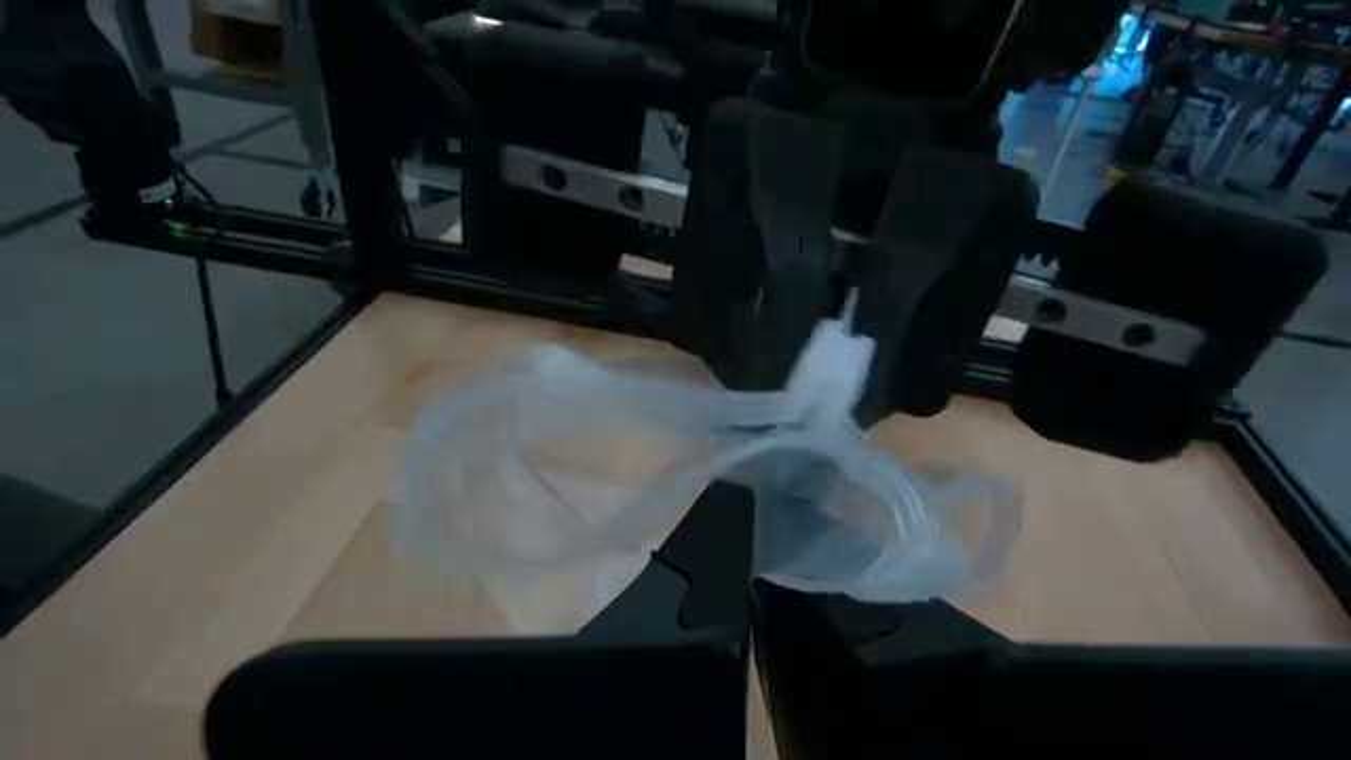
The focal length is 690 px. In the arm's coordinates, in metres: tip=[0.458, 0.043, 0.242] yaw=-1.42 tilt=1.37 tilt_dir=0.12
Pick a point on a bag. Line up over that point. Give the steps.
Bag: pixel (746, 473)
Where the gripper would land: (747, 498)
Gap right in the picture ≈ -0.003 m
Gap up in the picture ≈ -0.004 m
Picture right, in the arm's axes = (cos(yaw), sin(yaw)) = (cos(-1.42), sin(-1.42)) = (0.150, -0.989)
Picture up, in the arm's axes = (-sin(yaw), cos(yaw)) = (0.989, 0.150)
Move = gap right × picture right + gap up × picture up = -0.003 × (0.150, -0.989) + (-0.004) × (0.989, 0.150) = (-0.004, 0.002) m
New position = tip + move = (0.458, 0.043) + (-0.004, 0.002) = (0.454, 0.045) m
Length of the move = √((-0.004)² + 0.002²) = 0.004 m
Lined up to begin with (within 0.02 m)? 0.004 < 0.02, so yes
